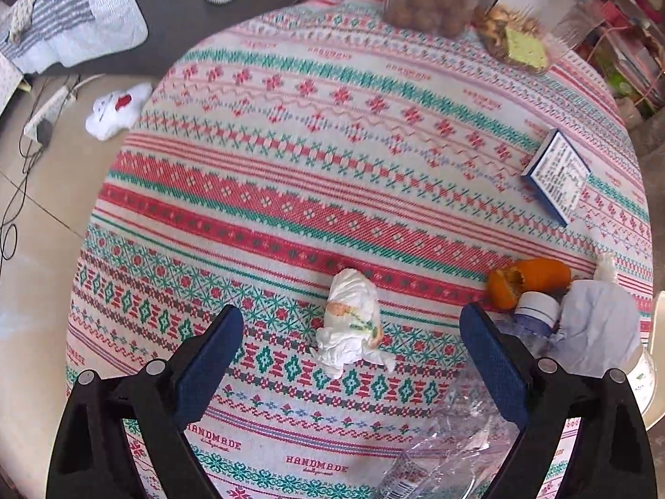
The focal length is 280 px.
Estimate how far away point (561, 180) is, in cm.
19.1
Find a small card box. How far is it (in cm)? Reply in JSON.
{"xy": [557, 174], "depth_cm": 19.2}
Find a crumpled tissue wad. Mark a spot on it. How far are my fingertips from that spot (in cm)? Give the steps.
Where the fingertips would meet: at (351, 304), depth ≈ 13.1 cm
Crumpled tissue wad: at (350, 322), depth ≈ 14.0 cm
Forward = object depth - fingertip depth = 14.0 - 13.1 = 0.9 cm
Right of the fingertips ≈ 0.0 cm
Down from the fingertips ≈ 1.2 cm
Distance = √(forward² + right² + down²) = √(0.9² + 0.0² + 1.2²) = 1.5 cm
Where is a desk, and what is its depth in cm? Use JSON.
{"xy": [311, 147], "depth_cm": 18.7}
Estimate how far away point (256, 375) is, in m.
0.147
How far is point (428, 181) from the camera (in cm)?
19.3
